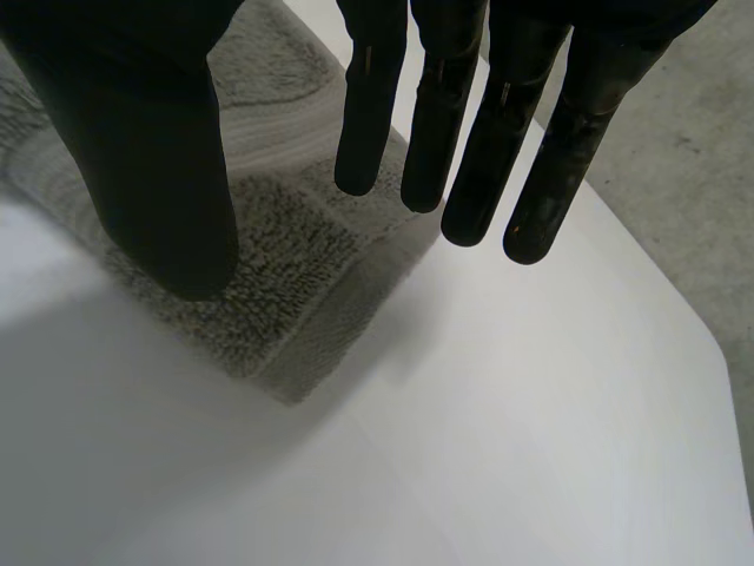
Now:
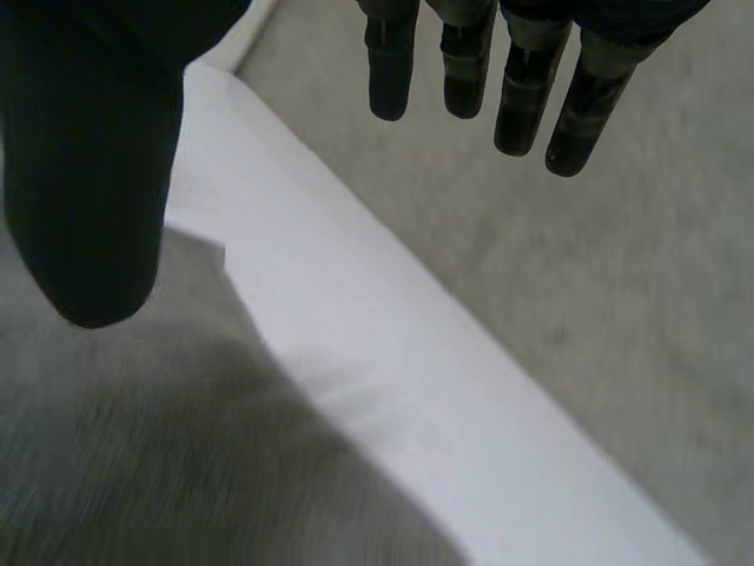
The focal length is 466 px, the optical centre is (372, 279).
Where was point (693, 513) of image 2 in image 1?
[655, 218]
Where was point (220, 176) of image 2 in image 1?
out of view
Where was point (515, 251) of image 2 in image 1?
out of view
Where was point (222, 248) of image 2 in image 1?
out of view
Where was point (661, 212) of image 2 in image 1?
out of view
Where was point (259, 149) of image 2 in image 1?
out of view
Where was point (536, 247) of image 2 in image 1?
out of view
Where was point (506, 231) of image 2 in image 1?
out of view
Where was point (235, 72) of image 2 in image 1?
out of view
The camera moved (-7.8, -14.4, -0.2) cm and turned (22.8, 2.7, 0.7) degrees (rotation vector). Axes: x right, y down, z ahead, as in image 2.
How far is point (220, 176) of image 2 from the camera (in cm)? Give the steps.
In image 1: out of view, so can't triangulate
Depth by eye ≈ 50.7 cm
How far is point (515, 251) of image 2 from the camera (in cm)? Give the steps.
In image 1: out of view, so can't triangulate
Depth by eye ≈ 67.8 cm
